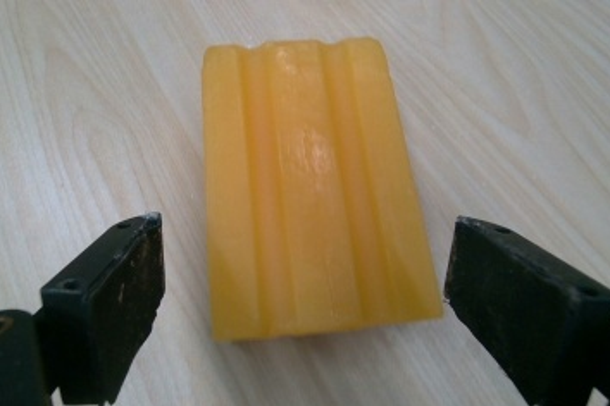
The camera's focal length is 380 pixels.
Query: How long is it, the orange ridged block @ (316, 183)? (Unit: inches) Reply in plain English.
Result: Probably 4.2 inches.
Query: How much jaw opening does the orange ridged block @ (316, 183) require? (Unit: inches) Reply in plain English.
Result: roughly 2.8 inches
